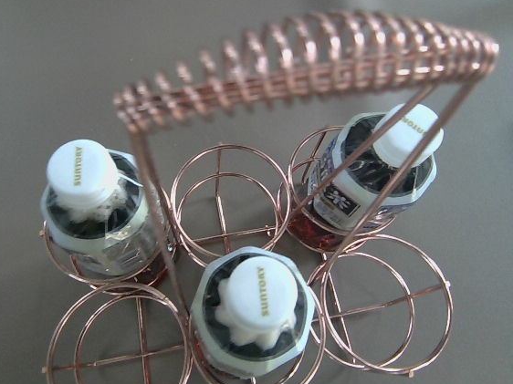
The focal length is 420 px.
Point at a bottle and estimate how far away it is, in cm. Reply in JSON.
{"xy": [252, 309], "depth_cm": 17.7}
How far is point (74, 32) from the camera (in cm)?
49.2
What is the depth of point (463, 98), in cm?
12.8
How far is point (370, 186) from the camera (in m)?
0.240
